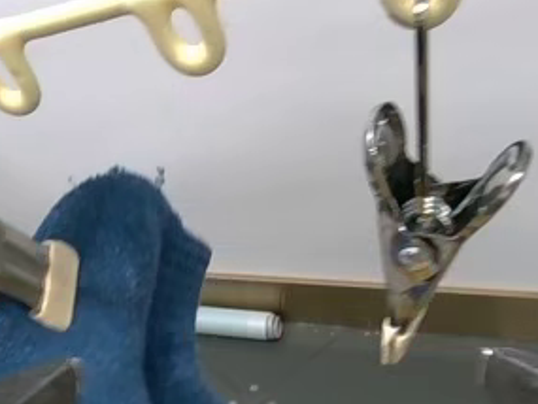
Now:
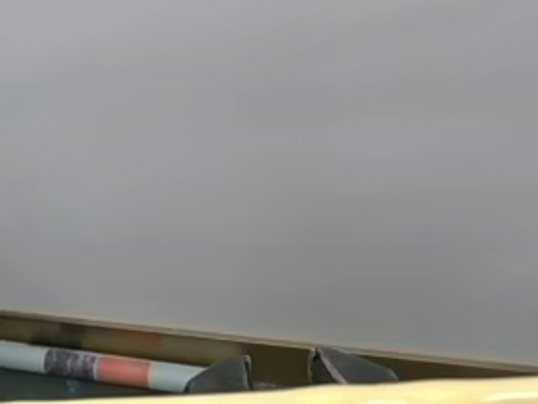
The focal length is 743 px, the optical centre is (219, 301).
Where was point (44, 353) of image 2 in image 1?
hidden
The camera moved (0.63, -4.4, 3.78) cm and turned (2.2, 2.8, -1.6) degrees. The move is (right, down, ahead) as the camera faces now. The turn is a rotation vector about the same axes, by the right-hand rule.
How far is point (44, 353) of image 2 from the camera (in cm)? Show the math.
Match in image 1: hidden, so can't triangulate
Estimated depth ≈ 123.3 cm
